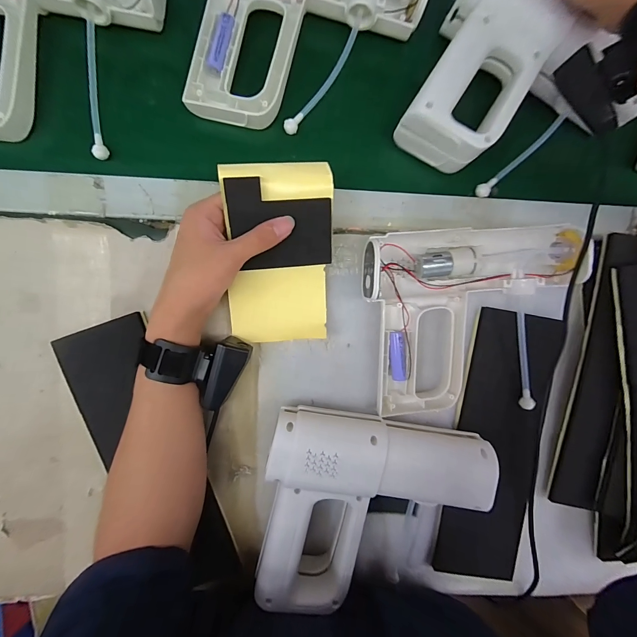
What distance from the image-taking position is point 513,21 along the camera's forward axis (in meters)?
0.31

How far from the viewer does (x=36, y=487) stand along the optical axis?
324mm

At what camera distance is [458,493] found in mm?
294

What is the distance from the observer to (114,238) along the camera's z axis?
1.041 ft

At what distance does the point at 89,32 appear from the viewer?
0.958ft

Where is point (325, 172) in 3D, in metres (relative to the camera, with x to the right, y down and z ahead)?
(0.005, -0.132, 0.290)

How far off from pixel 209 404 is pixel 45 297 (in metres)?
0.21

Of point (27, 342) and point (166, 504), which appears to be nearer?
point (166, 504)

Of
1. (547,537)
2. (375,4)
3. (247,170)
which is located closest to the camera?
(247,170)

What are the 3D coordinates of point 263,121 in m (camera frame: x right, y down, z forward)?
(-0.057, -0.198, 0.323)

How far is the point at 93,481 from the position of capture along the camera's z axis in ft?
1.07

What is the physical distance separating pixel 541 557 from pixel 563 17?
546 mm

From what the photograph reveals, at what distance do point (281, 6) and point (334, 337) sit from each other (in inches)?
12.86

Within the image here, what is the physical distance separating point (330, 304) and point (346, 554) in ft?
0.80

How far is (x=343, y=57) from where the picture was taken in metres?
0.32

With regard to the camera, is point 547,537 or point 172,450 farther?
point 547,537

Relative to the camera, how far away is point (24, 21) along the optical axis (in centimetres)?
28.3

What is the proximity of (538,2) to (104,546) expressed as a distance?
615mm

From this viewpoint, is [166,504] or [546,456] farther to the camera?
[546,456]

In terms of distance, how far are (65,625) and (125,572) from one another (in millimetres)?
47

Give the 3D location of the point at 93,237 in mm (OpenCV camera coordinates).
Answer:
(-229, -81, 314)

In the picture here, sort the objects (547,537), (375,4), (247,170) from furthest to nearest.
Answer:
1. (547,537)
2. (375,4)
3. (247,170)

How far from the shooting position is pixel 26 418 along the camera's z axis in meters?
0.32
